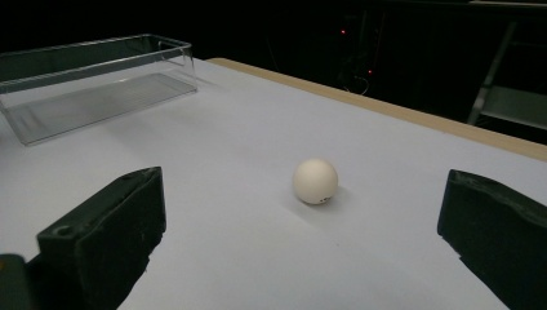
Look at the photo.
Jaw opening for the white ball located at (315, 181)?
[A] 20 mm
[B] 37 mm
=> B
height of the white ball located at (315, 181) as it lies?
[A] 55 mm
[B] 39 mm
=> B
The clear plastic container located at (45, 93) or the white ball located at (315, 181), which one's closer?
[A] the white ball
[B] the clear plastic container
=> A
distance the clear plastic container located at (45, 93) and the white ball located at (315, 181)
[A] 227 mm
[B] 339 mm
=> B
